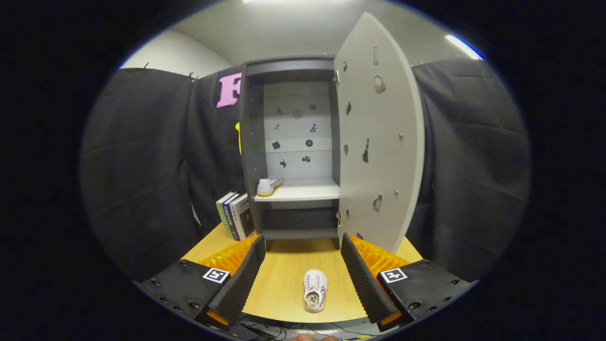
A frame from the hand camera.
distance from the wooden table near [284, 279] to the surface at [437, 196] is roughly 106 cm
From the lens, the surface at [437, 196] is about 77 cm away.
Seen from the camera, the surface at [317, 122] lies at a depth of 75 cm.
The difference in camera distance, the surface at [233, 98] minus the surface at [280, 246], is 16 cm.
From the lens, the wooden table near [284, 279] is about 45 cm away.
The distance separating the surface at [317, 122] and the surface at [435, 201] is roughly 98 cm.
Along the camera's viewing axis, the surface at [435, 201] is 79 cm out.
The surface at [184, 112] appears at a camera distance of 81 cm.
